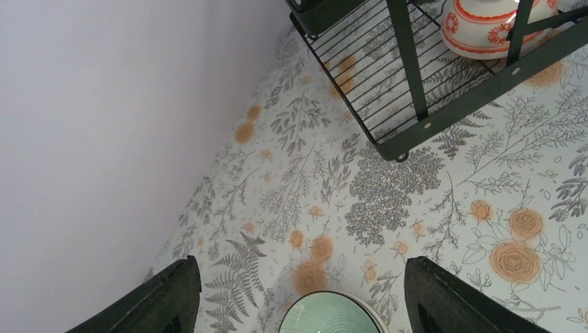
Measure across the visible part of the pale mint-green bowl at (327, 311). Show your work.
Real size ≈ 8.6 cm
Edges: (287, 312), (374, 312)
Apparent size = 374 − 287 = 87 px
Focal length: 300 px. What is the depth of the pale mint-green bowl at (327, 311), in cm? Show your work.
Depth = focal length × real size / apparent size = 300 × 8.6 / 87 = 29.7 cm
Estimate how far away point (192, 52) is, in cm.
42.7
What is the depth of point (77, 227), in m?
0.397
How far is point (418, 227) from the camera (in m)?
0.339
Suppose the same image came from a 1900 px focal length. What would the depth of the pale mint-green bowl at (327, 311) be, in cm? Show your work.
Depth = focal length × real size / apparent size = 1900 × 8.6 / 87 = 187.8 cm
